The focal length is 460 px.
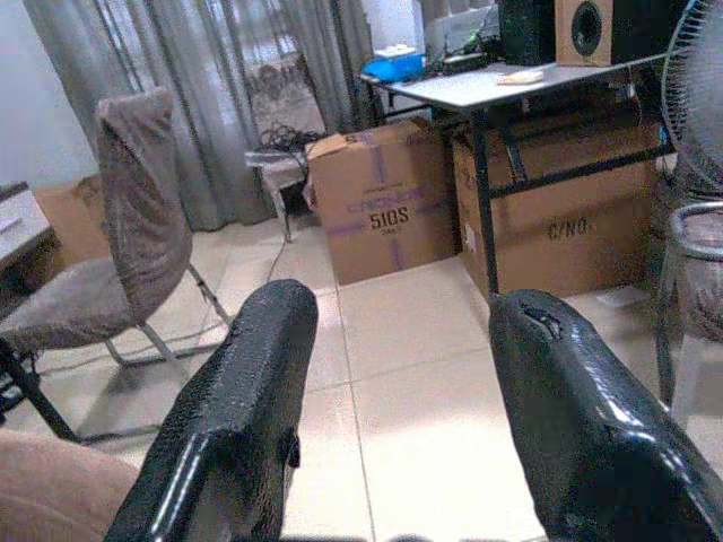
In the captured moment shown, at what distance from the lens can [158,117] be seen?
1081 mm

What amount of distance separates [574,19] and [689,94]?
41.0 cm

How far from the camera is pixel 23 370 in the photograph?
1.100 m

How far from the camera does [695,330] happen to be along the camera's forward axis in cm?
75.6

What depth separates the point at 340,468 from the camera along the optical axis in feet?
3.428

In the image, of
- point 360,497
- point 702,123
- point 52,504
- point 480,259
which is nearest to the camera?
point 52,504

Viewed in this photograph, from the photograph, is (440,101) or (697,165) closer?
(697,165)

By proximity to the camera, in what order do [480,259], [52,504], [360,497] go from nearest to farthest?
[52,504] → [360,497] → [480,259]

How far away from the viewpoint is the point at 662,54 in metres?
0.922

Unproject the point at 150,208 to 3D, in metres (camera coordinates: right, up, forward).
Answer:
(-0.498, 0.148, 1.068)

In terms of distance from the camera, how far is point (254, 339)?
0.073 metres

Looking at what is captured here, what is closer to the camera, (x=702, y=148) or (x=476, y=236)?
(x=702, y=148)

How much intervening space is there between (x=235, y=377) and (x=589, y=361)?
51mm

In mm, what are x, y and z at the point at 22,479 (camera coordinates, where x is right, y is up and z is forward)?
(-300, -182, 403)

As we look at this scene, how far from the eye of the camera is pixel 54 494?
1.335 feet

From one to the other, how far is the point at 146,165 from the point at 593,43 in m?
1.011

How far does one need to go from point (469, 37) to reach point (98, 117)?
1.176 metres

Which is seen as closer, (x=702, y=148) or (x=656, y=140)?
(x=702, y=148)

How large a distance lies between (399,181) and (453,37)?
0.507 metres

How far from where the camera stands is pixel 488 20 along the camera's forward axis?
152.1 cm

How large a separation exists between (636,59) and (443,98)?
397mm

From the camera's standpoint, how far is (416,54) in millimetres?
1547

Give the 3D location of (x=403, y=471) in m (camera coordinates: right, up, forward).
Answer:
(0.087, -0.437, 1.001)
